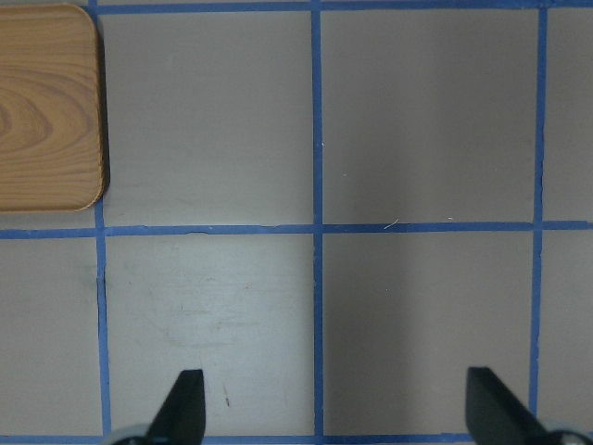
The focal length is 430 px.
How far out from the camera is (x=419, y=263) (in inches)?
18.57

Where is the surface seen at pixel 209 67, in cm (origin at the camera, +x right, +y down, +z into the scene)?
(-9.8, -16.7, 46.2)

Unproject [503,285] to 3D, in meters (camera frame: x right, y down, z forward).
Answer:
(0.224, 0.070, 0.472)

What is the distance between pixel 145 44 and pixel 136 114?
2.99 inches

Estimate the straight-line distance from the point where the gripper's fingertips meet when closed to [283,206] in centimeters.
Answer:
32.0

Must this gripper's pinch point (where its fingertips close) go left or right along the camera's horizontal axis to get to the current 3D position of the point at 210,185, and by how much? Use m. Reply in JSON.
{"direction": "left", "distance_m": 0.110}

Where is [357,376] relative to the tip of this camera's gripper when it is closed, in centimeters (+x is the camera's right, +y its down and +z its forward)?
(5.1, 11.5, 31.9)

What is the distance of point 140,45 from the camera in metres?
0.461

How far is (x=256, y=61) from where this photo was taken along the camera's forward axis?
1.515ft

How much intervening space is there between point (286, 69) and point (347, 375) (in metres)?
0.343

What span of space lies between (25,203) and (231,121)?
243 mm

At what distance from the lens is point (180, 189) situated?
469 millimetres

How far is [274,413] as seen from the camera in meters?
0.482

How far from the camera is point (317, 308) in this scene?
1.559 feet

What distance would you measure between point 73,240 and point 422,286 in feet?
1.273

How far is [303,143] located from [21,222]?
32.3 centimetres

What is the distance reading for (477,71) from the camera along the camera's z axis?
1.510 feet

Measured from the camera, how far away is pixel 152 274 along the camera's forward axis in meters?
0.474

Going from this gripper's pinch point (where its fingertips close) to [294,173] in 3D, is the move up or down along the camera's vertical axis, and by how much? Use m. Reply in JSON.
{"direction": "up", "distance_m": 0.111}

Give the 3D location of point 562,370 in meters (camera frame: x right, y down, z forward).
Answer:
(0.293, 0.166, 0.477)

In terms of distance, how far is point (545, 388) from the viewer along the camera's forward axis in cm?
47.8

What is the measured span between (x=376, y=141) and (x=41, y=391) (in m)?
0.469
